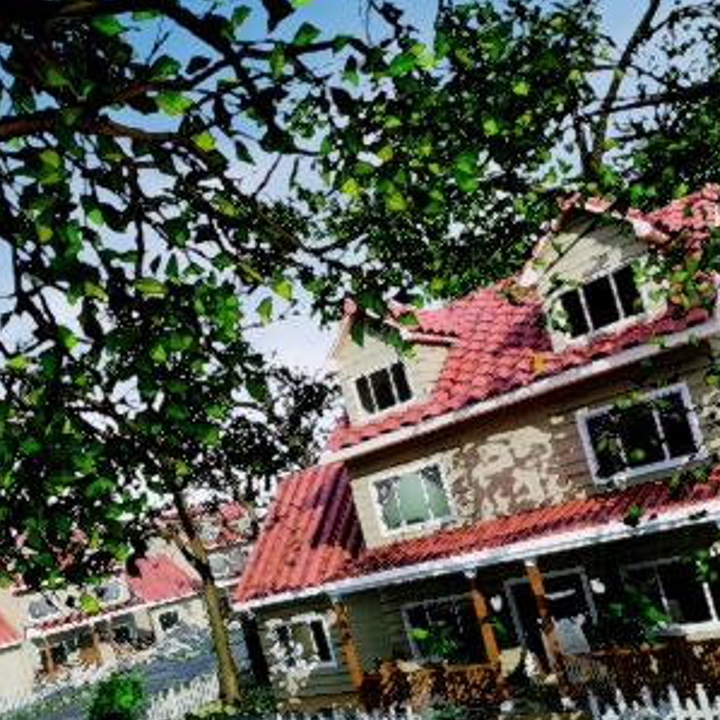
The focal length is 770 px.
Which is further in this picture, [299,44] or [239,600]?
[239,600]

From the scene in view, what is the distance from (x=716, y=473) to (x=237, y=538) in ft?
158

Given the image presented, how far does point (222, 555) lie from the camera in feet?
185

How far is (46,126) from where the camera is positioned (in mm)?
2655

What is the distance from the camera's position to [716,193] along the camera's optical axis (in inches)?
708

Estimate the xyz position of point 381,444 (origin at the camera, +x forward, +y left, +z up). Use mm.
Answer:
(17221, -423, -1972)

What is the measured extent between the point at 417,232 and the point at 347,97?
76.2ft

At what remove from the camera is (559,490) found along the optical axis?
15.5m

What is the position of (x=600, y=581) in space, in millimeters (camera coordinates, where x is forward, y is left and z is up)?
(14614, -4523, -4280)

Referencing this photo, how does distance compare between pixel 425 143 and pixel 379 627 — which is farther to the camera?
pixel 379 627

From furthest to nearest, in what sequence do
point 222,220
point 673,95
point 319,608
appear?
point 319,608, point 673,95, point 222,220

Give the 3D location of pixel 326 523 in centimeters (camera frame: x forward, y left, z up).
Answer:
(2083, 98, -459)

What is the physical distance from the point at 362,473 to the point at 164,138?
15.3 meters

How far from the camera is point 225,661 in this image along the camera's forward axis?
2245 centimetres

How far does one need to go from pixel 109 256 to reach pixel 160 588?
53.0 metres

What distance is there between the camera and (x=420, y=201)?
3.76 m

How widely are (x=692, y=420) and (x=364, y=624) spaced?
30.2 feet

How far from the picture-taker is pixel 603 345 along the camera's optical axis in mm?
14882

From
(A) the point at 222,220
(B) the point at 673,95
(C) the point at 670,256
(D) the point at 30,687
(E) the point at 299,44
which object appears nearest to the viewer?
(A) the point at 222,220

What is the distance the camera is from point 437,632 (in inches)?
590

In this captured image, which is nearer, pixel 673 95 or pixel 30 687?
pixel 673 95

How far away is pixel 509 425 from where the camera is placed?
16153mm

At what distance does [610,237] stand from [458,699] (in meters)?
9.61
